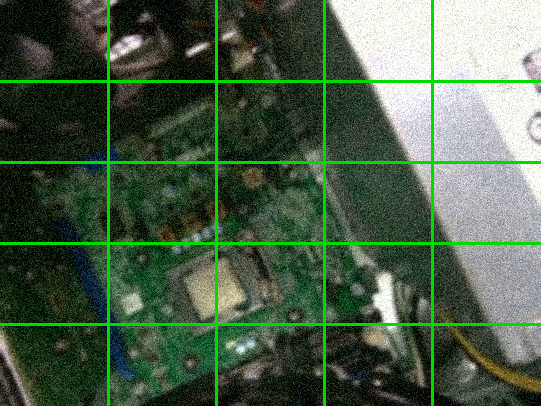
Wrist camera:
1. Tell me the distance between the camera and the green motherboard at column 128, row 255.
8.7 inches
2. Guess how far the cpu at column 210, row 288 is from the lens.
8.2 inches
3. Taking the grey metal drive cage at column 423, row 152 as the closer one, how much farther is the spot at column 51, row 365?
3.8 inches
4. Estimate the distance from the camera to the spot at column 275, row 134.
8.3 inches
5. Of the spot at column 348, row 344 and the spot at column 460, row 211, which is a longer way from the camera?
the spot at column 348, row 344
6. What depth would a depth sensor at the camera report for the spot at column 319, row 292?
8.3 inches
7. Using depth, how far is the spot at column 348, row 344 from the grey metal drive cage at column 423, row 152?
6.4 inches
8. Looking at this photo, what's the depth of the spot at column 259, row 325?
8.4 inches
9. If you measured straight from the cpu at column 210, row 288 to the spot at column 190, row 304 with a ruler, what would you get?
0.7 inches
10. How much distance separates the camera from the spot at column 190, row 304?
8.4 inches
